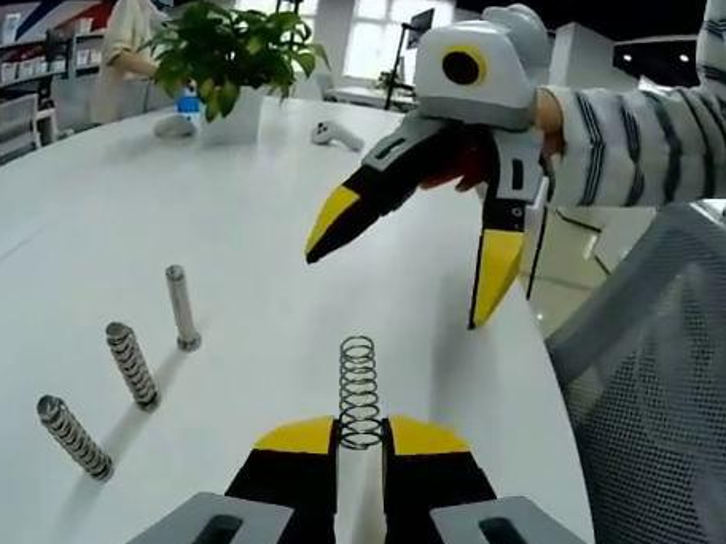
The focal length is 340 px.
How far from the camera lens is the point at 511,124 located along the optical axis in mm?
179

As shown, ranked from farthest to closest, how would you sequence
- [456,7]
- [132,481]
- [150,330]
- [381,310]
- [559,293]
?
[456,7] > [559,293] > [381,310] > [150,330] > [132,481]

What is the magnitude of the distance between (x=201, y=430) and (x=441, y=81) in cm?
24.6

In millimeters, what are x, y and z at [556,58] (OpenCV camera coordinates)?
(2742, -3028, 3463)

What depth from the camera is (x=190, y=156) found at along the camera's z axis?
0.561m

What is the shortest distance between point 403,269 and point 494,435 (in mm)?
182

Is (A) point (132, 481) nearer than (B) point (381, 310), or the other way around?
(A) point (132, 481)

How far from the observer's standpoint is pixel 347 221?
7.68 inches

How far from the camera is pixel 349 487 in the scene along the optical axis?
142mm

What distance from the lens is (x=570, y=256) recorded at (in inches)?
96.08

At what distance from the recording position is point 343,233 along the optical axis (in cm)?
19.7

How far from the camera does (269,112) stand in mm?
1164

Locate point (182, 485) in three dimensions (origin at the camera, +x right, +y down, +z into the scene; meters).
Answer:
(-0.089, 0.106, 0.123)

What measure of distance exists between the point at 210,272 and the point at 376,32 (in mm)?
5799

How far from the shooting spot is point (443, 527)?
0.048m

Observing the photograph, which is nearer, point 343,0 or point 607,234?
point 607,234

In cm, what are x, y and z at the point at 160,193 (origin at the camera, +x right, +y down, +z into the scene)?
(-28.7, -10.9, 40.4)

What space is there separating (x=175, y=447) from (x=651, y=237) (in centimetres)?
35.2

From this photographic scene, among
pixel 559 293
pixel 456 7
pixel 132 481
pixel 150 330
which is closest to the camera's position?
pixel 132 481

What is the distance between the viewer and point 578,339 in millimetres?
235

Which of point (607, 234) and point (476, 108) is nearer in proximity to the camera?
point (476, 108)

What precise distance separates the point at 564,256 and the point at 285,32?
263.9cm

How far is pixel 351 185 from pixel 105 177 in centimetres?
50.8
